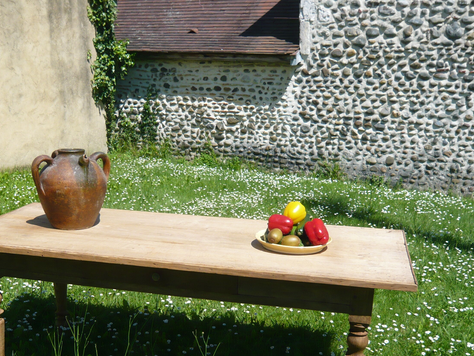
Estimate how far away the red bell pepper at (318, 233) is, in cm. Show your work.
Endpoints: (310, 220), (322, 244)
True size ≈ 11.4 cm
Apparent size = √((322 − 310)² + (244 − 220)²) = 27 px
Focal length ≈ 610 px
Depth = focal length × true size ÷ apparent size = 610 × 11.4 ÷ 27 = 257.6 cm
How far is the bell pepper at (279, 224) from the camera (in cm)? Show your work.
Endpoints: (268, 219), (292, 228)
True size ≈ 10.8 cm
Apparent size = √((292 − 268)² + (228 − 219)²) = 26 px
Depth = focal length × true size ÷ apparent size = 610 × 10.8 ÷ 26 = 253.4 cm
